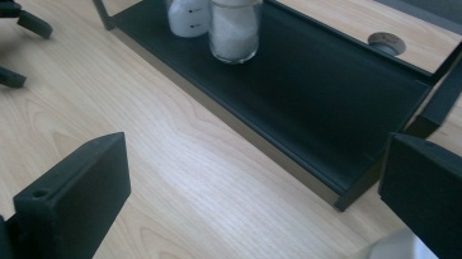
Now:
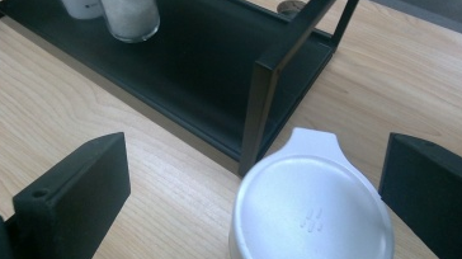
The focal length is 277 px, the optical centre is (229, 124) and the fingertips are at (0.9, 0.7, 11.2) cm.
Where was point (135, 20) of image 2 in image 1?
[240, 44]
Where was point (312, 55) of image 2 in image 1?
[409, 92]
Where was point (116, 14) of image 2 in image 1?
[224, 38]
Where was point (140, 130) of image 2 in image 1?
[237, 148]
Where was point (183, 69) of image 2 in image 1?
[278, 94]
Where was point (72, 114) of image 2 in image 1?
[174, 126]
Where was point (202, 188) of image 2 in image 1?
[298, 214]
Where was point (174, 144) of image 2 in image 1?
[269, 166]
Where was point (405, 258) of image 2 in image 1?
out of view
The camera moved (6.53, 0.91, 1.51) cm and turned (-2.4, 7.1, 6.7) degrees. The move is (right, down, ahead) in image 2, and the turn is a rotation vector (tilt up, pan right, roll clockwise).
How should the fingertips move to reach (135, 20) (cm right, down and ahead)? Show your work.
Match in image 1: (240, 44)
Lens distortion: small
Without the rotation = (240, 44) rotated by (2.4, -7.1, -6.7) degrees = (195, 32)
Shift in x = 195 − 135 = 60 px
Pixels from centre = 195 − 229 = -34 px
Depth = (focal length × move right − pixels from centre × move ahead) / shift = (277 × 6.53 − (-34) × 1.51) / 60 = (1808.81 − (-51.34)) / 60 = 1860.15 / 60 = 31.0 cm
Right of the camera = (x − centre x) × depth / focal length = (135 − 229) × 31.0 / 277 = -10.5 cm
Down from the camera = (y − centre y) × depth / focal length = (20 − 124) × 31.0 / 277 = -11.6 cm
Offset = (right, down, depth) − fingertips = (-10.5, -11.6, 31.0) − (0.9, 0.7, 11.2) = (-11.4, -12.3, 19.8) cm
Between the fingers? no
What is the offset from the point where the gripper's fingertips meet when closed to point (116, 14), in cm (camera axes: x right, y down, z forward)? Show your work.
Match in image 1: (224, 38)
Lens distortion: small
Without the rotation = (224, 38) rotated by (2.4, -7.1, -6.7) degrees = (178, 27)
Shift in x = 178 − 116 = 62 px
Pixels from centre = 178 − 229 = -51 px
Depth = (focal length × move right − pixels from centre × move ahead) / shift = (277 × 6.53 − (-51) × 1.51) / 62 = (1808.81 − (-77.01)) / 62 = 1885.82 / 62 = 30.4 cm
Right of the camera ≈ -12.6 cm
Down from the camera ≈ -12.2 cm
Offset = (right, down, depth) − fingertips = (-12.6, -12.2, 30.4) − (0.9, 0.7, 11.2) = (-13.5, -12.9, 19.2) cm
Between the fingers? no
